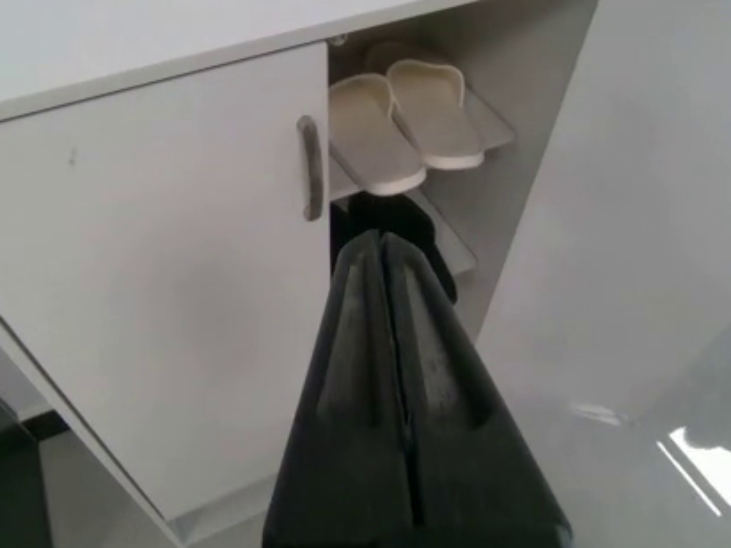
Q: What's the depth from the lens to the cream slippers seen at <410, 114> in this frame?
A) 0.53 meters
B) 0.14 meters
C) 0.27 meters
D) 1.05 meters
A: A) 0.53 meters
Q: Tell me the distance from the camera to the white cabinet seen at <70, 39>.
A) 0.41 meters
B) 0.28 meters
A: B) 0.28 meters
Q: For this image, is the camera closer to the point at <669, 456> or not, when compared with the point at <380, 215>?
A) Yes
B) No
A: B) No
